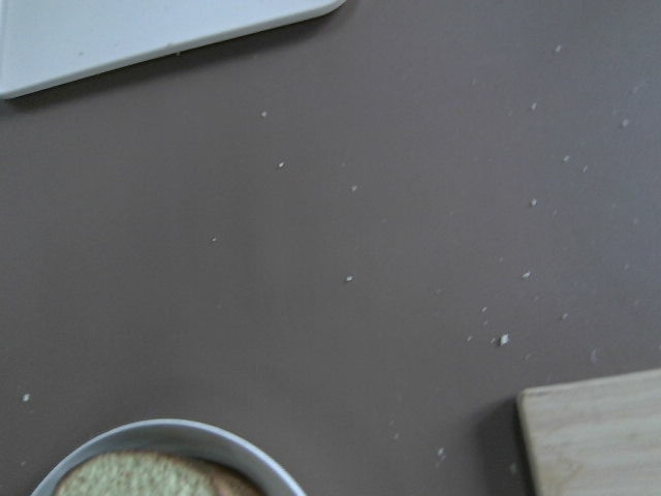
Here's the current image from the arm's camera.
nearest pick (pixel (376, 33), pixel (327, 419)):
pixel (327, 419)
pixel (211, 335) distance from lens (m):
0.291
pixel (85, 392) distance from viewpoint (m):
0.300
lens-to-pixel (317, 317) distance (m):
0.280
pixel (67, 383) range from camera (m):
0.304
